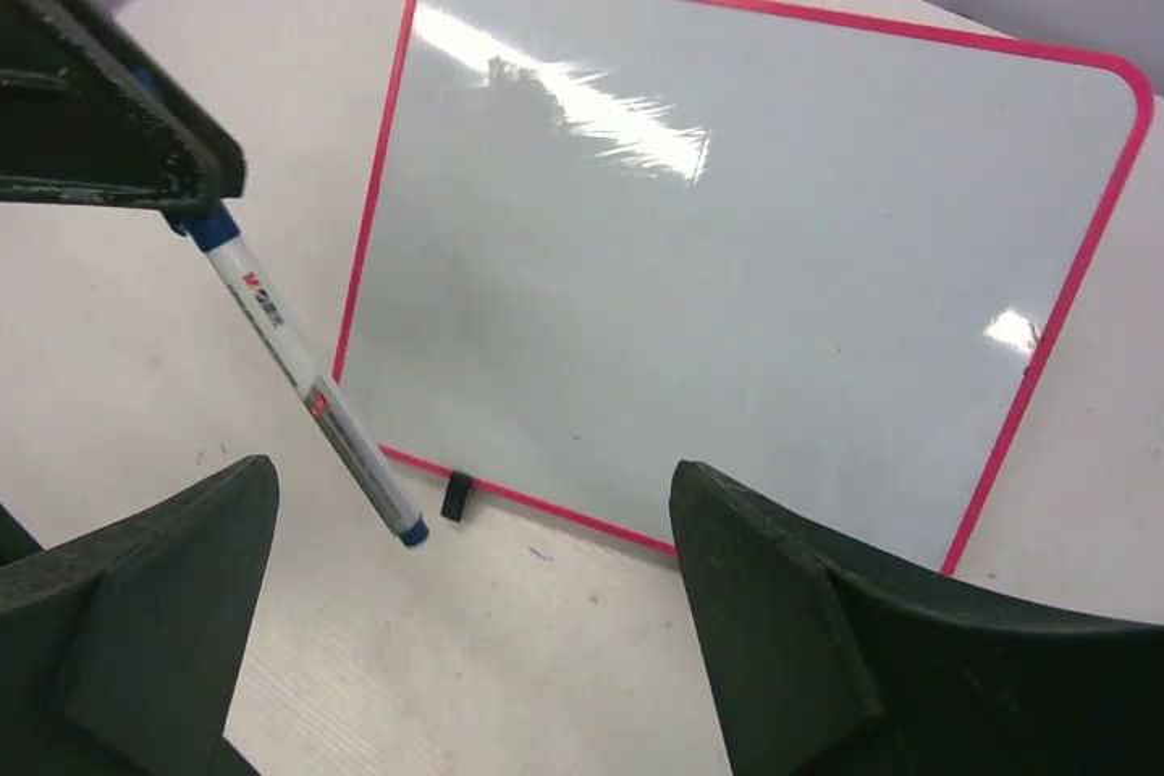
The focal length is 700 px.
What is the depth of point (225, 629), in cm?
11.8
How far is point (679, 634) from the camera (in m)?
0.393
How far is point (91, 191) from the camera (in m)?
0.154
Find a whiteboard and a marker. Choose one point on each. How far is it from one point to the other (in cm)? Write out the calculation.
Whiteboard: at (736, 217), depth: about 34.6 cm
Marker: at (212, 230), depth: about 16.8 cm
Gap in the image plane: about 19.5 cm
Depth gap = 34.6 - 16.8 = 17.8 cm
Distance = sqrt(gap in the image plane^2 + depth gap^2) = sqrt(19.5^2 + 17.8^2) = 26.4 cm
